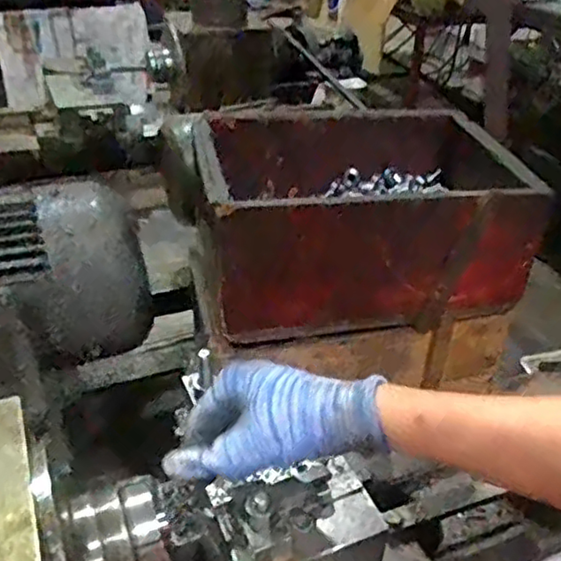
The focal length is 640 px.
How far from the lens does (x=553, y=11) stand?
2428 millimetres

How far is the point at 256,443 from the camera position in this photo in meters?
0.36

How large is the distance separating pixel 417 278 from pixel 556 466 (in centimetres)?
35.5

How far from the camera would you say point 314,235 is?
2.059 feet

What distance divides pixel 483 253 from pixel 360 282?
138 millimetres

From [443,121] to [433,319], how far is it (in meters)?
0.26

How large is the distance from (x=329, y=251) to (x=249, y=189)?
0.879ft

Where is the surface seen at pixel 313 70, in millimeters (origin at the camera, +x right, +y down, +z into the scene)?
(71, -430, 1364)

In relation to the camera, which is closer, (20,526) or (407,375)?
(20,526)

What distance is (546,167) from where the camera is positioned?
2.67 metres

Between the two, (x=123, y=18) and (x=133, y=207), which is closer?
(x=133, y=207)

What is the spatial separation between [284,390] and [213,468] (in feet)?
0.20

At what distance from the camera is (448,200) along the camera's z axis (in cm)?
63.3

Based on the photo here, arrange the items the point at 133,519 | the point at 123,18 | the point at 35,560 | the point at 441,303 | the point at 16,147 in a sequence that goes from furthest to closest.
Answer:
the point at 123,18 → the point at 16,147 → the point at 441,303 → the point at 133,519 → the point at 35,560

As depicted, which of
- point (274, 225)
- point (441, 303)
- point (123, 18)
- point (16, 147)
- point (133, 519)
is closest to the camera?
point (133, 519)

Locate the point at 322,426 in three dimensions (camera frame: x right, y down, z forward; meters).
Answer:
(0.024, 0.084, 0.364)

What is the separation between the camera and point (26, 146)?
4.179ft

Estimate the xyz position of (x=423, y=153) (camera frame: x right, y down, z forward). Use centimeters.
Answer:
(19.0, -16.7, 85.2)

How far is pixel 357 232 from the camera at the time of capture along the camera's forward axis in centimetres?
63.3

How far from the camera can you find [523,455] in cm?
34.8

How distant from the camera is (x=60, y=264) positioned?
66.1cm

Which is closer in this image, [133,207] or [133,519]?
[133,519]

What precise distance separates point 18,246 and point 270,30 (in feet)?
2.78
